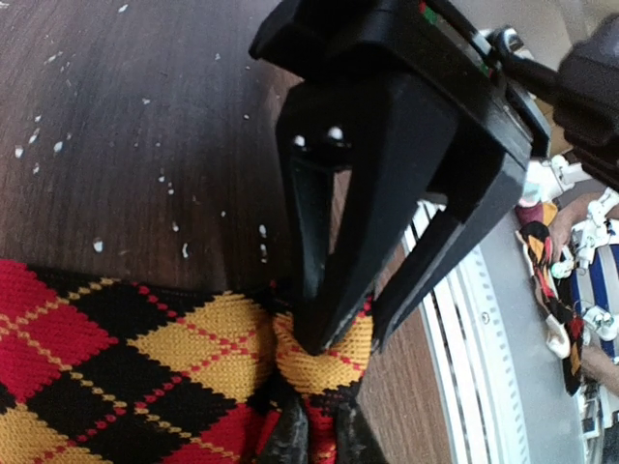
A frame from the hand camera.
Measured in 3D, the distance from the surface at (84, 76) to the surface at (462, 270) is 269 mm.
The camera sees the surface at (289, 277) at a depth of 121 mm.
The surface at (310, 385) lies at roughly 84 mm from the camera.
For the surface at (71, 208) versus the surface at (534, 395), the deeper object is the surface at (534, 395).
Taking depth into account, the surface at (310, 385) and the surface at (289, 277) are 46 mm apart.
